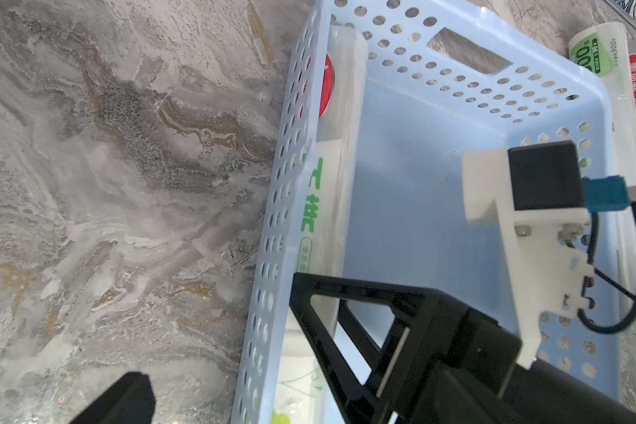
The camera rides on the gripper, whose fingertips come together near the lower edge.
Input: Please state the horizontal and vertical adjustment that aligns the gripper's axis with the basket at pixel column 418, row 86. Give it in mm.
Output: Go 102 mm to the right and 50 mm up.
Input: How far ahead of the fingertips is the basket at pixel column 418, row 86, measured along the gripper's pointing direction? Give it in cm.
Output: 22.3 cm ahead.
